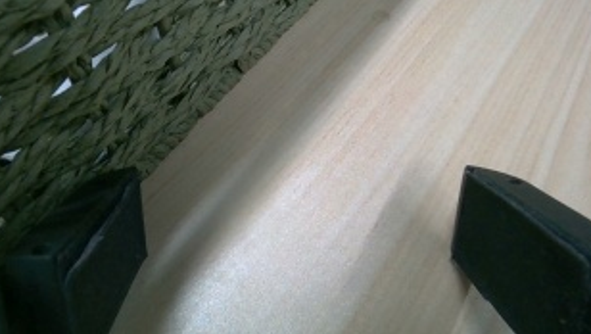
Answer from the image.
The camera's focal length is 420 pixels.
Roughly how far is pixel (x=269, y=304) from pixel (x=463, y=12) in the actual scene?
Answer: 12.1 centimeters
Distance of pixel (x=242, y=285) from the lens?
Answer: 9.8 centimeters
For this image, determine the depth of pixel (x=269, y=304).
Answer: 9.7 centimeters
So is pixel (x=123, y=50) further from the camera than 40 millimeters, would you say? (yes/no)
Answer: yes
